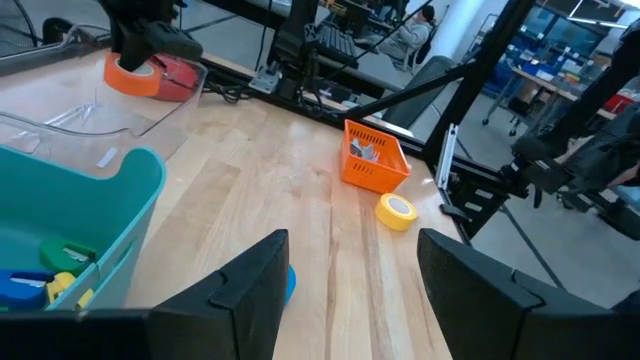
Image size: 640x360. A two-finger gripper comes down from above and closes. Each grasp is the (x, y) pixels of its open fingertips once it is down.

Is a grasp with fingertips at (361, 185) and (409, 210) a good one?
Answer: No

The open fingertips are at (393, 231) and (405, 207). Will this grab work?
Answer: Yes

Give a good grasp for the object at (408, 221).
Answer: [[371, 201], [416, 228]]

